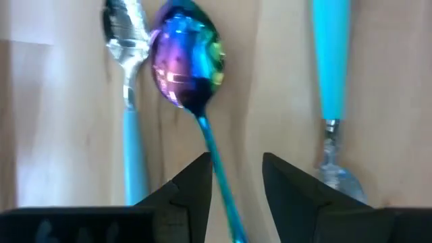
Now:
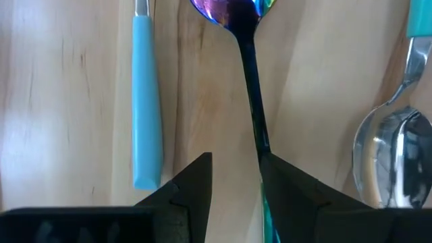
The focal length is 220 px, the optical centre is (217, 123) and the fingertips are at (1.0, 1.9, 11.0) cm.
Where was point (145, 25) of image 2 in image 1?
[133, 116]
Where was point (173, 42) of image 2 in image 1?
[154, 126]
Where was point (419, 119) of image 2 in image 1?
[348, 176]
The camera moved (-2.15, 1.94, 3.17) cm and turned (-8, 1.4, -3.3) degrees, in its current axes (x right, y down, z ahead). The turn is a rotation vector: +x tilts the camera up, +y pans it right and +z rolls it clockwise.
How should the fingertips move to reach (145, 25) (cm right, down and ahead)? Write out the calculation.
Same point in image 1: (133, 116)
Lens distortion: small
With the camera's turn undone = (133, 116) rotated by (8, -1.4, 3.3) degrees = (127, 80)
Parallax in y = 80 - 25 = 55 px
Pixels from centre = 80 - 123 = -43 px
Depth = (focal length × move down - pixels from centre × move ahead) / parallax = (220 × 1.94 - (-43) × 3.17) / 55 = (426.8 - (-136.31)) / 55 = 563.11 / 55 = 10.2 cm
Right of the camera = (x - centre x) × depth / focal length = (145 - 217) × 10.2 / 220 = -3.3 cm
Down from the camera = (y - centre y) × depth / focal length = (25 - 123) × 10.2 / 220 = -4.5 cm
Offset = (right, down, depth) - fingertips = (-3.3, -4.5, 10.2) - (1.0, 1.9, 11.0) = (-4.3, -6.4, -0.8) cm
Is that point where the fingertips would close? no
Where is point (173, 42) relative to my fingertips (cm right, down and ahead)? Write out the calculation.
Same point in image 1: (154, 126)
Lens distortion: small
With the camera's turn undone = (154, 126) rotated by (8, -1.4, 3.3) degrees = (148, 91)
Parallax in y = 91 - 42 = 49 px
Pixels from centre = 91 - 123 = -32 px
Depth = (focal length × move down - pixels from centre × move ahead) / parallax = (220 × 1.94 - (-32) × 3.17) / 49 = (426.8 - (-101.44)) / 49 = 528.24 / 49 = 10.8 cm
Right of the camera = (x - centre x) × depth / focal length = (173 - 217) × 10.8 / 220 = -2.2 cm
Down from the camera = (y - centre y) × depth / focal length = (42 - 123) × 10.8 / 220 = -4.0 cm
Offset = (right, down, depth) - fingertips = (-2.2, -4.0, 10.8) - (1.0, 1.9, 11.0) = (-3.2, -5.9, -0.2) cm
Is that point where the fingertips would close? no
